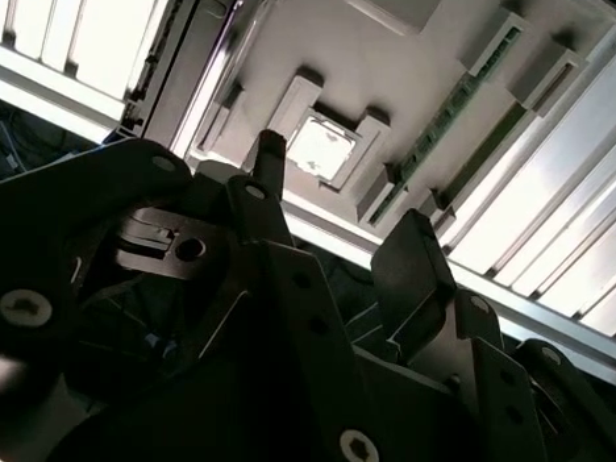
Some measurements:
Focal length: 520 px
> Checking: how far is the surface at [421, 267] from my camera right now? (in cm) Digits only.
13.2
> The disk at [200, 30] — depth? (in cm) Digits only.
15.5
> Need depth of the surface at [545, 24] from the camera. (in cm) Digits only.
28.6
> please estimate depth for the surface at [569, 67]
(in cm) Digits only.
27.9
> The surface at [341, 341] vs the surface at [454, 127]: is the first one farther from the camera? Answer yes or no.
no
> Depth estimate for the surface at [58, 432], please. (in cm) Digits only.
6.2
